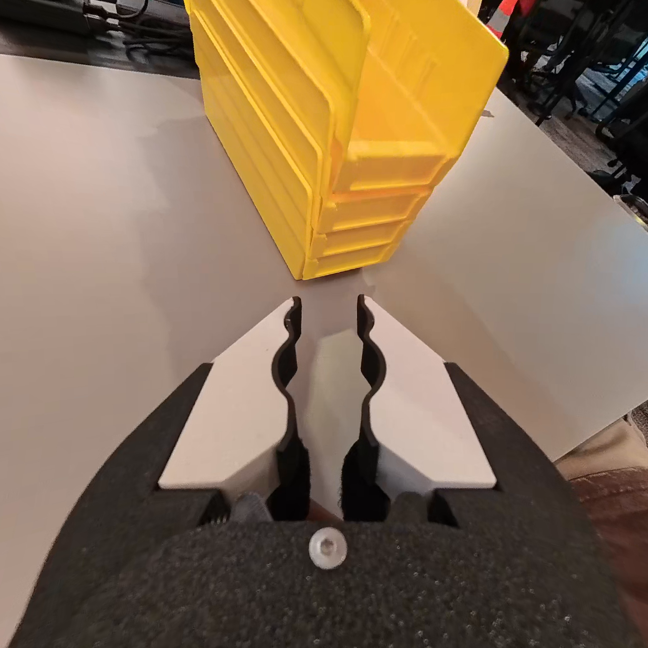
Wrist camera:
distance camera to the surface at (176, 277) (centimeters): 26.4
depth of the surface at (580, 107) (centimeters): 319.5
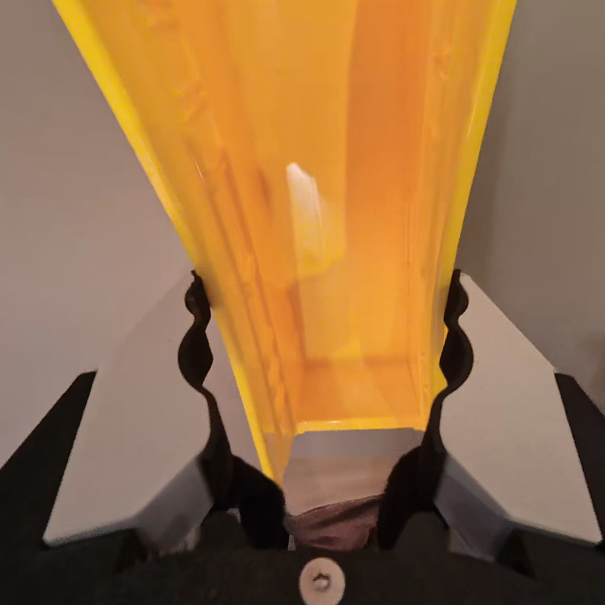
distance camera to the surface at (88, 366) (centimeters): 43.5
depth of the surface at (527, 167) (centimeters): 29.3
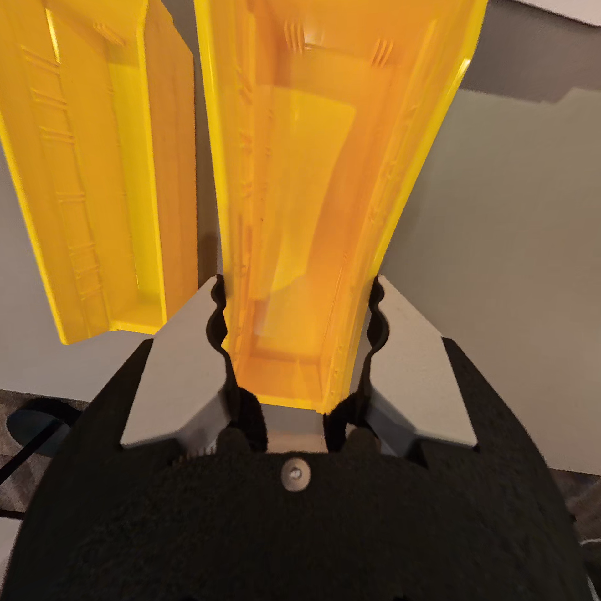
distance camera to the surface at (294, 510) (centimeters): 4.5
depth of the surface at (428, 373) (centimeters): 7.5
